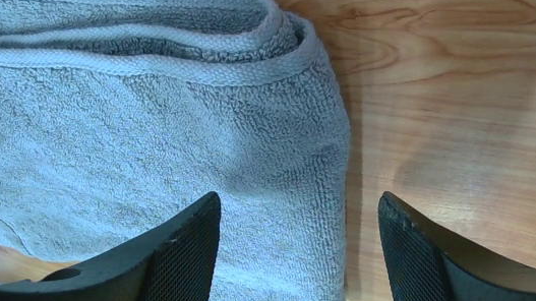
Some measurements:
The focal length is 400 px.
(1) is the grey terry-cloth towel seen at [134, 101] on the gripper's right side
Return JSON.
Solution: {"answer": false}
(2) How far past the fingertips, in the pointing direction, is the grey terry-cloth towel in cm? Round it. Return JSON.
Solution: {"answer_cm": 3}
